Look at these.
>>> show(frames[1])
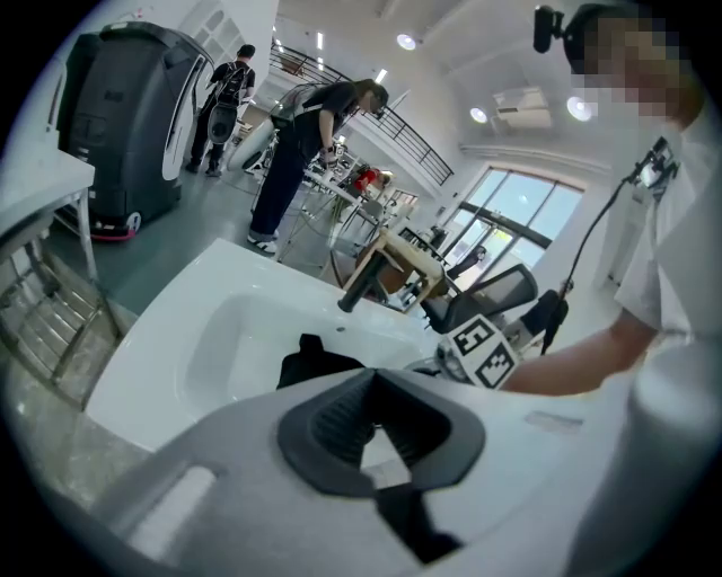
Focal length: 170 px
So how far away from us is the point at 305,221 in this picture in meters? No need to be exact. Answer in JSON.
{"result_m": 2.2}
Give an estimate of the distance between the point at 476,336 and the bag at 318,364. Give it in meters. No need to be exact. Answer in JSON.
{"result_m": 0.3}
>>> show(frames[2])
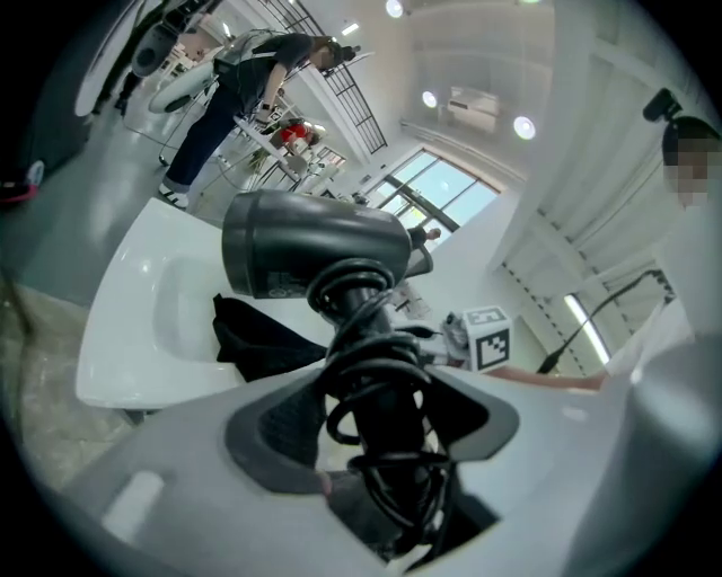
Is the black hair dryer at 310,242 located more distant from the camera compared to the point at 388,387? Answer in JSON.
{"result": true}
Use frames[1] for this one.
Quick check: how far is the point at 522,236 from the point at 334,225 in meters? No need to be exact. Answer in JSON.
{"result_m": 4.5}
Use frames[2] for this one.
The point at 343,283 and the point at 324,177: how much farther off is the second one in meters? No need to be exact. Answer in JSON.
{"result_m": 5.3}
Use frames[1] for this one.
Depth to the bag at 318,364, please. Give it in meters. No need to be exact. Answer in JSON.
{"result_m": 0.3}
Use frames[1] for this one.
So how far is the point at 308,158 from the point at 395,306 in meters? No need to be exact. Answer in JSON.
{"result_m": 1.1}
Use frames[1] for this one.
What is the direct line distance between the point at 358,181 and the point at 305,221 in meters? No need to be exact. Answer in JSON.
{"result_m": 1.5}
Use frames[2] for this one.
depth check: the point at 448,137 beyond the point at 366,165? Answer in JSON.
{"result": false}
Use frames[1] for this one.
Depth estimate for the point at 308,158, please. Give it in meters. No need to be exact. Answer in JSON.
{"result_m": 1.0}
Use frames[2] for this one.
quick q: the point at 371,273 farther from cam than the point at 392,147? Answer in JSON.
{"result": false}
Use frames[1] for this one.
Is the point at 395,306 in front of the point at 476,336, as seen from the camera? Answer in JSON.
{"result": false}
